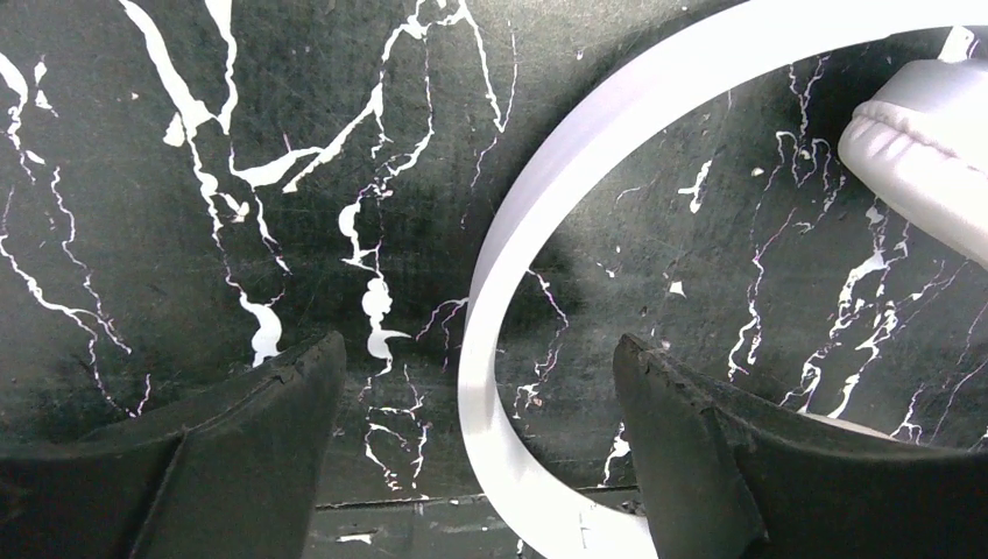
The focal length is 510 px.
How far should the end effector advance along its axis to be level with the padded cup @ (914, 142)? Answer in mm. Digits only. 14
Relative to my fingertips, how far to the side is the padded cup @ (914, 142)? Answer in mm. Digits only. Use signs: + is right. 99
